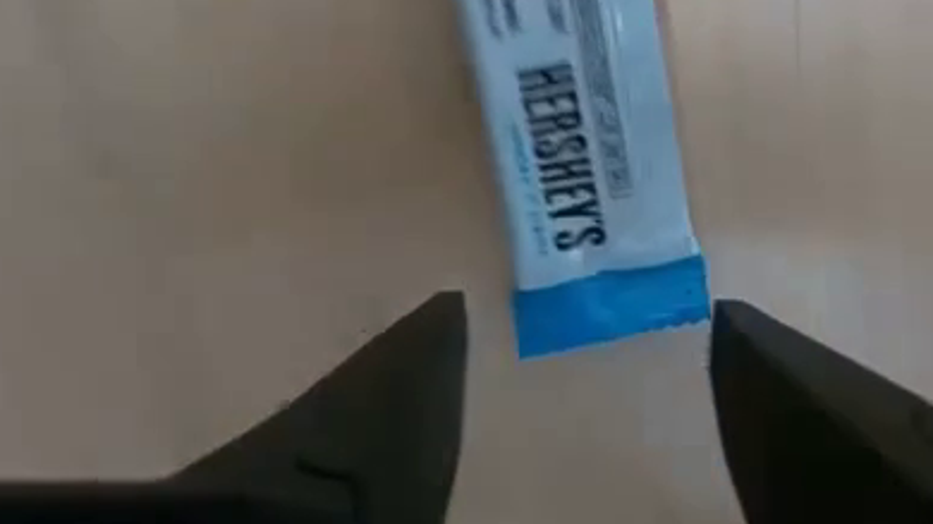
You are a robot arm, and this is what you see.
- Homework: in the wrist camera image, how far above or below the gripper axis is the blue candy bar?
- 3.4 centimetres up in the tool frame.
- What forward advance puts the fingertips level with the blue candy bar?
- I'd say 2.2 centimetres.
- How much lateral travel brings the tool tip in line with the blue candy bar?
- 0.6 centimetres to the left.
